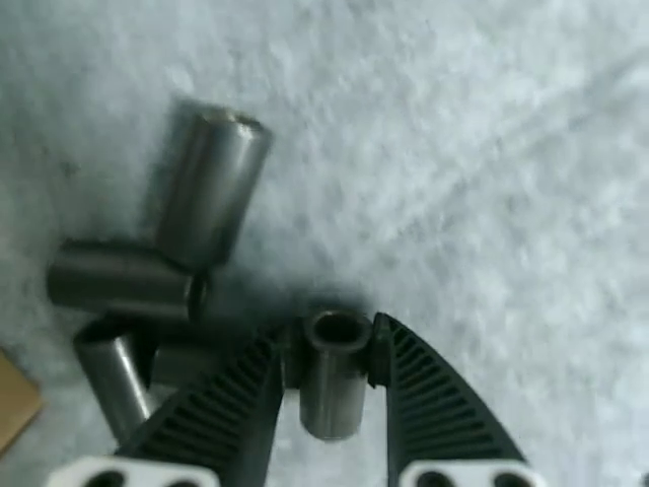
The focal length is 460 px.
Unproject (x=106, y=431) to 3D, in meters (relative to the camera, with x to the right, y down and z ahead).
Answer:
(-0.073, 0.059, 0.145)

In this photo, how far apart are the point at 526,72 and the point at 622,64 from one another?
0.02 metres

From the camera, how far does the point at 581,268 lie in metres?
0.12

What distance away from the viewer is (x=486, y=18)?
97mm

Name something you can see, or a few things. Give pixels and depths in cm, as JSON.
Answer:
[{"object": "steel sleeve", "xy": [334, 384], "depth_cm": 11.1}]

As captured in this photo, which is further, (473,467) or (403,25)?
(403,25)

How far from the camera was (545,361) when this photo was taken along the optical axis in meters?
0.13

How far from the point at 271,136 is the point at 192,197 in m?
0.02

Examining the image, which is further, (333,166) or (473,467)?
(333,166)

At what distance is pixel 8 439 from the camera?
13.0 cm

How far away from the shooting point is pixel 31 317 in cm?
13.0

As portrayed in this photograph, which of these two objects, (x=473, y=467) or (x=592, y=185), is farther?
(x=592, y=185)

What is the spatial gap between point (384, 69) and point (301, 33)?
0.78 inches

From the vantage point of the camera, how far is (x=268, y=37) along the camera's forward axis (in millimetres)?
101

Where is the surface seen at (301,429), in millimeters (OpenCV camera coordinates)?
(-11, 57, 141)

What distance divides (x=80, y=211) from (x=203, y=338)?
0.05 m

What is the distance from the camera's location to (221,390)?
9.5 centimetres

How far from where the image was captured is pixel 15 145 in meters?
0.11
